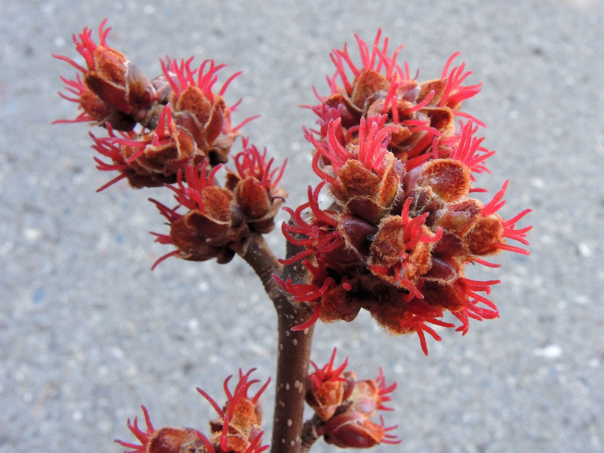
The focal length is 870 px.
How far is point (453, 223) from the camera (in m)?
0.07
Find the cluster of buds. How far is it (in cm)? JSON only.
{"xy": [397, 205], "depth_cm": 7.3}
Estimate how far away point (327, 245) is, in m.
0.07
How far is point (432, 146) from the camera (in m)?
0.08
